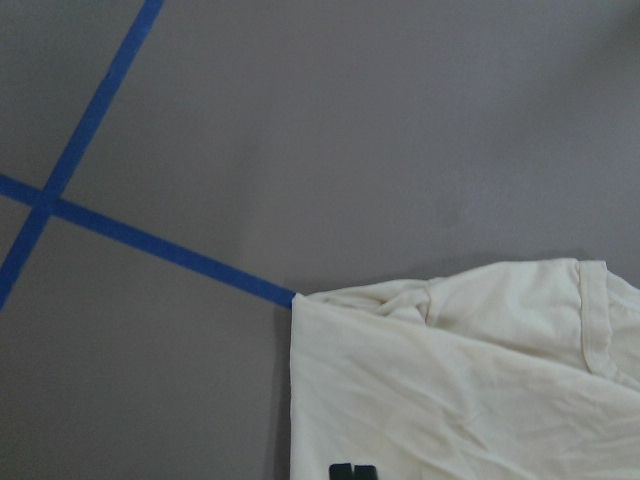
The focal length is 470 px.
The Euclidean distance from the surface at (113, 408) to the surface at (42, 387) measures 3.6cm.
The estimated depth of the surface at (385, 449) from the camera is 26.5cm.
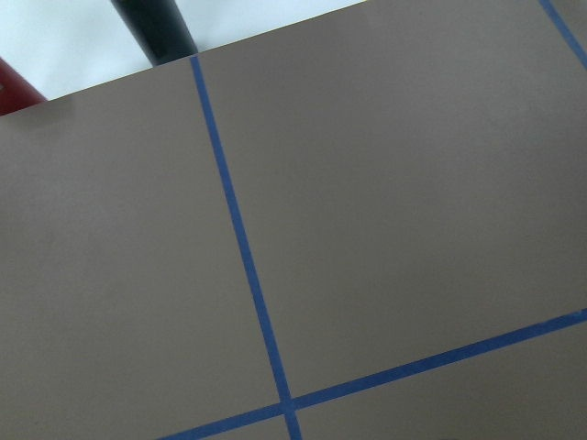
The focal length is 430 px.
The Euclidean distance from the surface at (376, 362) to the surface at (258, 82) measures 32.2cm.
The estimated depth of the surface at (258, 82) from the camera is 48.2cm.
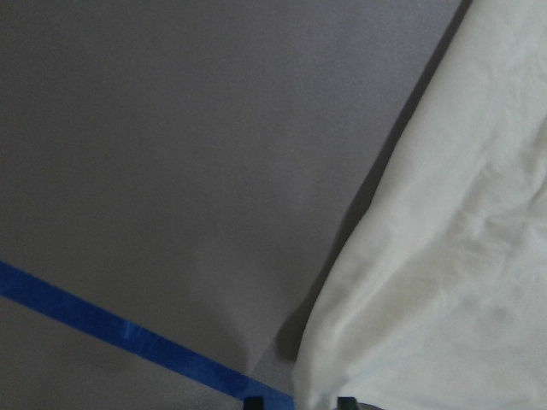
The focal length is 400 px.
The Euclidean distance from the surface at (152, 79) to the surface at (501, 29) measures 15.5cm.
The estimated depth of the surface at (264, 354) from the camera is 16.3cm.
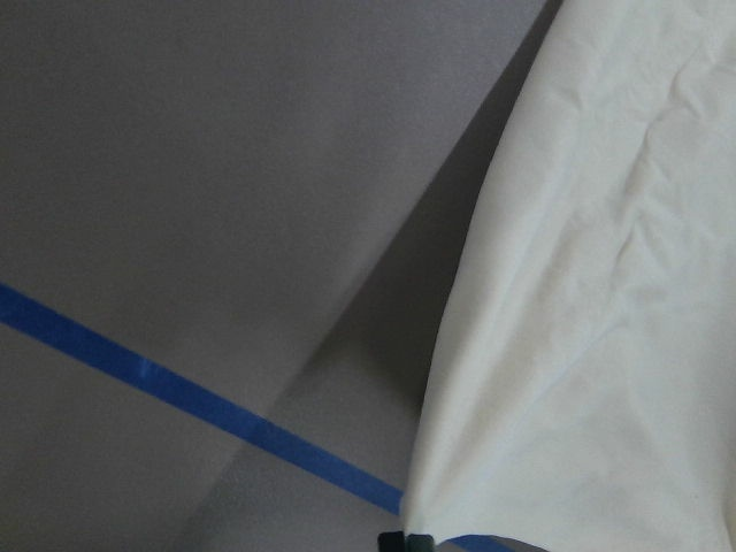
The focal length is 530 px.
The Euclidean distance from the surface at (620, 152) to the surface at (28, 163) measures 21.8cm.
The estimated depth of the surface at (28, 163) from the camera is 15.0cm.
